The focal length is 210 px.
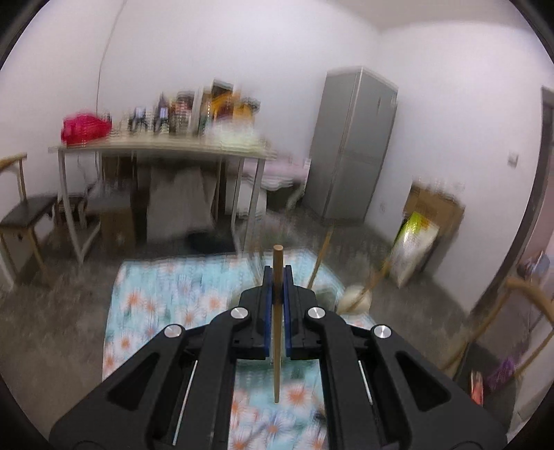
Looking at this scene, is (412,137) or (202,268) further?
(412,137)

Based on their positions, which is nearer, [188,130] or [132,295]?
[132,295]

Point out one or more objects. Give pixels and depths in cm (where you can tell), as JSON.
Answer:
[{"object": "metal-legged side table", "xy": [155, 142], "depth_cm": 83.6}, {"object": "flowered tablecloth", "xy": [166, 298], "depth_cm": 38.3}, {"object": "grey fridge", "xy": [353, 145], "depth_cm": 188.2}, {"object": "chair", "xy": [24, 211]}, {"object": "cardboard box", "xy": [435, 208], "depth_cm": 134.4}]

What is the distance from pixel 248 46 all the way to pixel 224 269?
2226 mm

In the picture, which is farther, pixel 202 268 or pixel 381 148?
pixel 381 148

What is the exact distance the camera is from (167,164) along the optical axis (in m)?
1.591

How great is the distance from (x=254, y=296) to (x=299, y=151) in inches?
96.22

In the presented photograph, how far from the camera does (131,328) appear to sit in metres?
0.293

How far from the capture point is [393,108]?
1.820 metres

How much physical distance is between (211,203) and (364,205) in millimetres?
1678

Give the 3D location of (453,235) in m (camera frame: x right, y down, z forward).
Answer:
(1.554, 0.135, 1.411)

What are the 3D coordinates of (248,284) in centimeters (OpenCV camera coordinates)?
(-6.9, 14.8, 47.8)

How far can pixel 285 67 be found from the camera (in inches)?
73.19

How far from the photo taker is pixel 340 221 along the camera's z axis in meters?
2.283

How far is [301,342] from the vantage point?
0.067 metres

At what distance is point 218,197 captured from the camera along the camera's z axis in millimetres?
1709

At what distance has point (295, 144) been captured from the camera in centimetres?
232.2

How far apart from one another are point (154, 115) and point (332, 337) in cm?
155.3
